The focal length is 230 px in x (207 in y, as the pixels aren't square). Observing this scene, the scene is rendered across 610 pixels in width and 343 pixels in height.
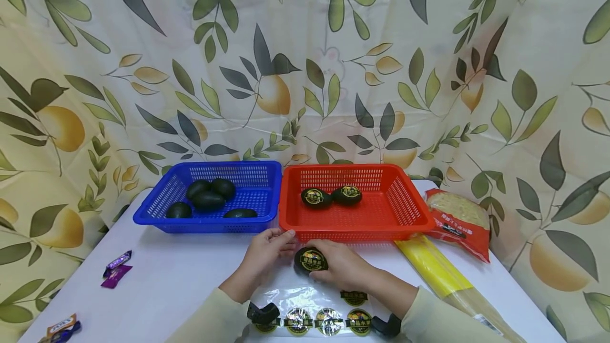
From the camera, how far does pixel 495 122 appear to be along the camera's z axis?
51.9 centimetres

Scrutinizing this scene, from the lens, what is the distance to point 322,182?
0.73 m

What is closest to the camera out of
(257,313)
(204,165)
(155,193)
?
(257,313)

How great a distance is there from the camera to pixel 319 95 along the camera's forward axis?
0.60m

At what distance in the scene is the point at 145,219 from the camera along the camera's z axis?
573 mm

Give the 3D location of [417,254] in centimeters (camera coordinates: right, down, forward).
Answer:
(27.6, 20.6, 51.6)

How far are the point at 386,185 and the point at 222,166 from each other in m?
0.53

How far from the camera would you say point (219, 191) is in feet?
2.23

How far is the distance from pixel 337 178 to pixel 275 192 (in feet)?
0.74

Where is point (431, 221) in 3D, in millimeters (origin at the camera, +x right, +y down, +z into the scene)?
(301, 122, 505)

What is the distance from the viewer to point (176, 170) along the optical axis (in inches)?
28.58

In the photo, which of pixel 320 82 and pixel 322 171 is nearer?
pixel 320 82

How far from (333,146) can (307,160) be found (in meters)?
0.10

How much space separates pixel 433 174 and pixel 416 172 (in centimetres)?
7.4

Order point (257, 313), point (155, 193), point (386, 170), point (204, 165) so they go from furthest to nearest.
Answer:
point (204, 165) > point (386, 170) > point (155, 193) > point (257, 313)

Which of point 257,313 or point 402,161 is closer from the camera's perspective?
point 257,313

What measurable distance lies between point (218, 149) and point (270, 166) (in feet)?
0.56

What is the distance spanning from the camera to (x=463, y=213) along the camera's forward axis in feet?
1.91

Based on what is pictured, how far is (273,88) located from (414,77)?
35.5cm

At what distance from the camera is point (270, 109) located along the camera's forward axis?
61.3cm

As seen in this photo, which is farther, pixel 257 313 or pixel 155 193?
pixel 155 193

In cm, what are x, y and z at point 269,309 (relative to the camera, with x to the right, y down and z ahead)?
(-4.5, 26.5, 39.4)

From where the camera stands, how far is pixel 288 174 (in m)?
0.67
